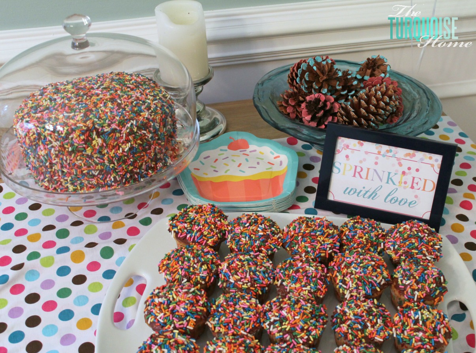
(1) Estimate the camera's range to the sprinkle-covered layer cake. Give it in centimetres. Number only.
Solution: 89.5
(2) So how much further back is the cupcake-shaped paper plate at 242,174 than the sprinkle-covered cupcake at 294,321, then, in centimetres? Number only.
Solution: 27.1
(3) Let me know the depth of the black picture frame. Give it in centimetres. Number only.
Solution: 93.5
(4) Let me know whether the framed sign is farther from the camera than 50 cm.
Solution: yep
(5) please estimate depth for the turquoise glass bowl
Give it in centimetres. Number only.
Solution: 104.7
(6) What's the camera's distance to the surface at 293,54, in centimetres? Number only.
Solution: 135.5
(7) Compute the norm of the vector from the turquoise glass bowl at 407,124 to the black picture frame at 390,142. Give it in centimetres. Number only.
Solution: 13.0
